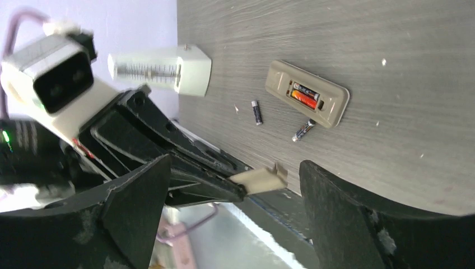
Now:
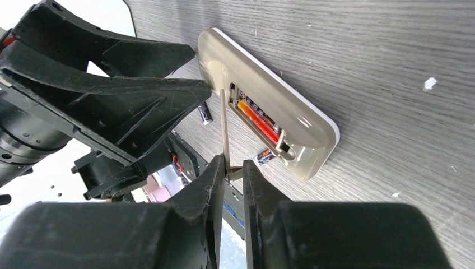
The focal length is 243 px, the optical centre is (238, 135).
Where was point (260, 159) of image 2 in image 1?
[298, 133]
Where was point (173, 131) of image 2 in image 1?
[217, 150]
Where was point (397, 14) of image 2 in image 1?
[368, 37]
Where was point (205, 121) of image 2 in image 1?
[258, 122]
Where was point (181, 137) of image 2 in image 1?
[225, 152]
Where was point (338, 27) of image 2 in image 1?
[345, 46]
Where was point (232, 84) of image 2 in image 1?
[290, 81]
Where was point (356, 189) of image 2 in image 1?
[357, 129]
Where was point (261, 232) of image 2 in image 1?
on the gripper
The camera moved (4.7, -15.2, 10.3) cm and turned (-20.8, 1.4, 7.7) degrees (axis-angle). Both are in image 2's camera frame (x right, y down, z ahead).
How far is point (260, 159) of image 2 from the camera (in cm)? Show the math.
Match in image 1: (298, 133)
Lens distortion: small
With the camera's turn undone = (298, 133) rotated by (20.8, -1.4, -7.7) degrees = (289, 32)
Parallax in y = 32 - 159 = -127 px
Pixels from centre = 32 - 135 = -103 px
Depth = (focal length × move down - pixels from centre × move ahead) / parallax = (243 × (-15.2) - (-103) × 10.3) / (-127) = (-3693.6 - (-1060.9)) / (-127) = -2632.7 / (-127) = 20.7 cm
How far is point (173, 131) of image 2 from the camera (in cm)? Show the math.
Match in image 1: (217, 150)
Lens distortion: small
With the camera's turn undone = (217, 150) rotated by (20.8, -1.4, -7.7) degrees = (206, 63)
Parallax in y = 63 - 131 = -68 px
Pixels from centre = 63 - 135 = -72 px
Depth = (focal length × move down - pixels from centre × move ahead) / parallax = (243 × (-15.2) - (-72) × 10.3) / (-68) = (-3693.6 - (-741.6)) / (-68) = -2952 / (-68) = 43.4 cm
